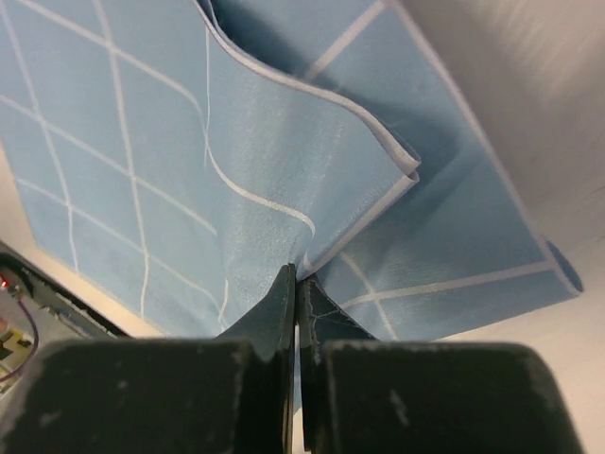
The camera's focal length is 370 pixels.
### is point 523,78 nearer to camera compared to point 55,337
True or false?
True.

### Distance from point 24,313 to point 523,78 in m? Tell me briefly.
It comes to 0.928 meters.

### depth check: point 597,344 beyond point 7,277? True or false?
False.

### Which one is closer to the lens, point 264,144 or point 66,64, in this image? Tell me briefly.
Point 264,144 is closer to the camera.

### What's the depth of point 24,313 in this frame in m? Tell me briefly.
It's about 0.747 meters away.

